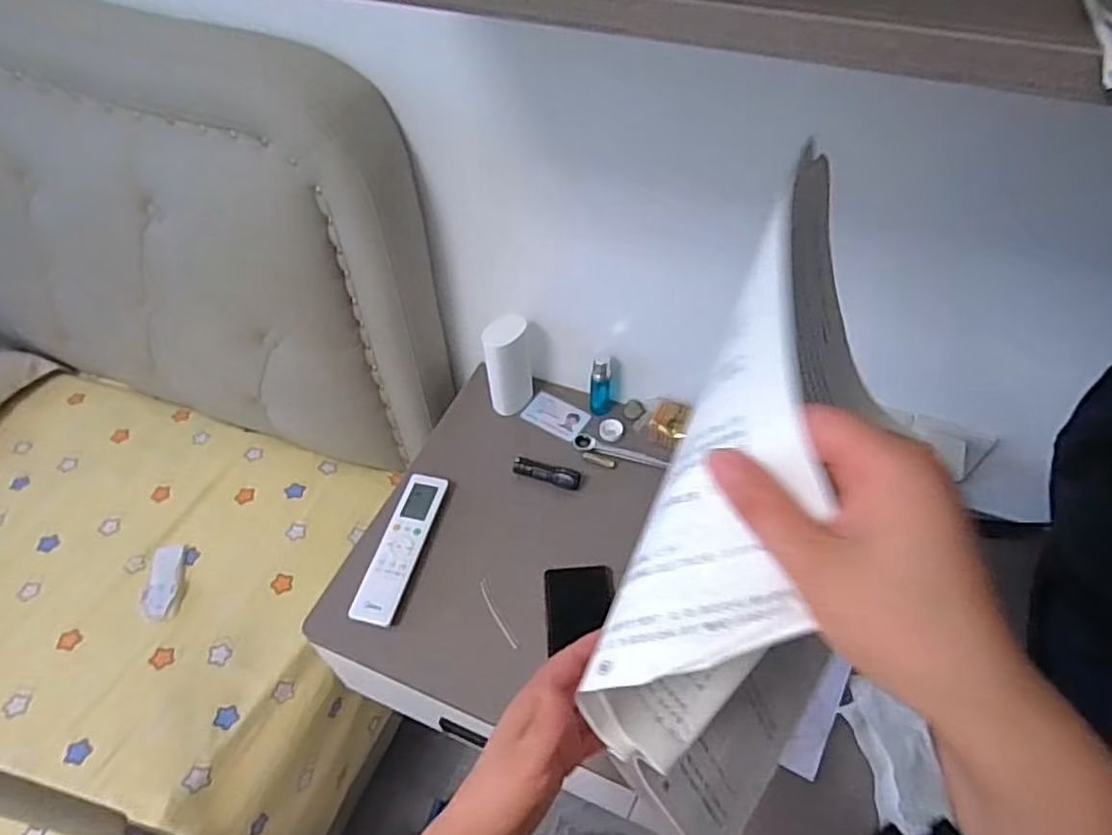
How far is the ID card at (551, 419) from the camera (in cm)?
92.8
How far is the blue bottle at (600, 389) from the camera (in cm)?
89.5
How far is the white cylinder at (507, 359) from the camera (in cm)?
89.0
